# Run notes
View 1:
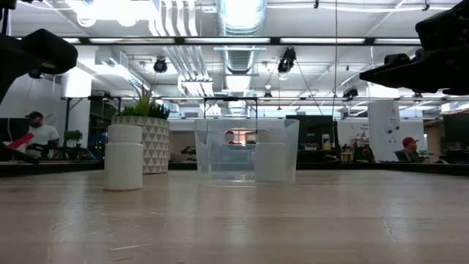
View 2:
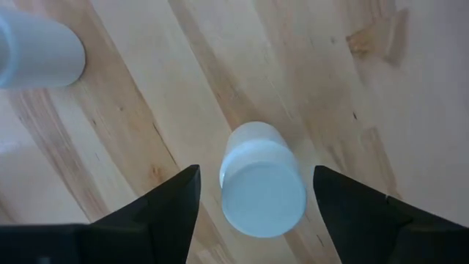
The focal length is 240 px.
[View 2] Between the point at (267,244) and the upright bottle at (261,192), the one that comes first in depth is the upright bottle at (261,192).
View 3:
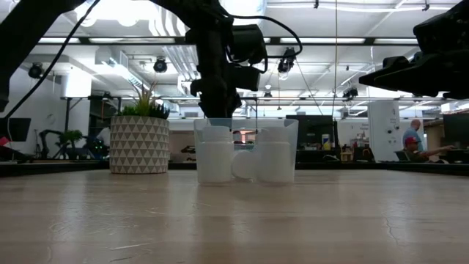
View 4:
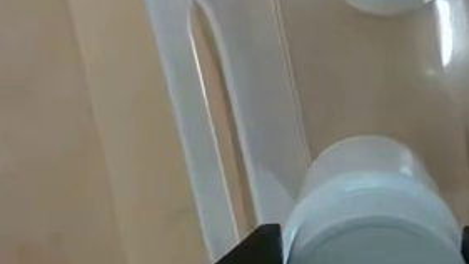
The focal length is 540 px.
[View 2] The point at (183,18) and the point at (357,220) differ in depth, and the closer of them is the point at (357,220).
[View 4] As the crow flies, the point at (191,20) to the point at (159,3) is 1 cm.
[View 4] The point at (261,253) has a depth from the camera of 9 cm.
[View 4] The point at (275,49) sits 17 cm from the camera.
